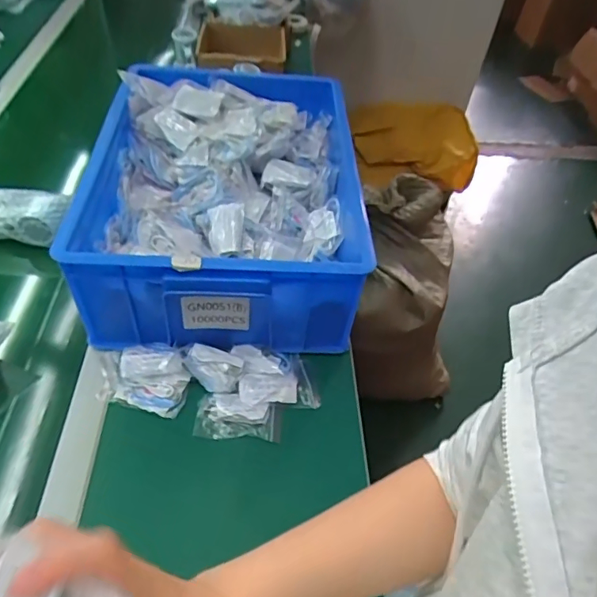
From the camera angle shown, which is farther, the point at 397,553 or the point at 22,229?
the point at 22,229

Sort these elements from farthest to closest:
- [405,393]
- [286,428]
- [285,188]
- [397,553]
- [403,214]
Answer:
1. [405,393]
2. [403,214]
3. [285,188]
4. [286,428]
5. [397,553]

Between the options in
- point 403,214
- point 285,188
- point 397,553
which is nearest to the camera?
point 397,553

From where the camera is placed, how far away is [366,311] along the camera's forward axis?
1100 millimetres

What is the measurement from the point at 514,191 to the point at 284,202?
2.086 metres

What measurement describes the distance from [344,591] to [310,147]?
25.57 inches

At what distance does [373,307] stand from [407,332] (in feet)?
0.360

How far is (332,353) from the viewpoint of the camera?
663 millimetres

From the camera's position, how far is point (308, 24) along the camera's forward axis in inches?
51.50

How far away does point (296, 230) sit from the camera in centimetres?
70.9

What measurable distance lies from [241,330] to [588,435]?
1.571 ft

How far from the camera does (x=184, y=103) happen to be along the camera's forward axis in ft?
2.469

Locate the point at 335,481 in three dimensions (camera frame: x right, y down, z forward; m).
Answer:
(0.043, 0.213, 0.593)

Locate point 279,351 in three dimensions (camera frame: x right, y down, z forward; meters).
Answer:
(-0.024, 0.068, 0.655)

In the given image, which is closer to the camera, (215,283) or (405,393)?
(215,283)

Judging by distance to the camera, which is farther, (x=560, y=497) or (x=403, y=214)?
(x=403, y=214)

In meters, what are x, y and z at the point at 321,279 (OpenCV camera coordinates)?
(0.025, -0.020, 0.556)

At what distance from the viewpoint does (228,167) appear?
71.5 cm

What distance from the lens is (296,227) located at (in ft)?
2.331

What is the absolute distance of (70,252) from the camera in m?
0.526

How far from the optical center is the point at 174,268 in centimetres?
52.7

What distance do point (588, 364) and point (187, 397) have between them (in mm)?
478

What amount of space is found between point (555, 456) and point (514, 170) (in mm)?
2618
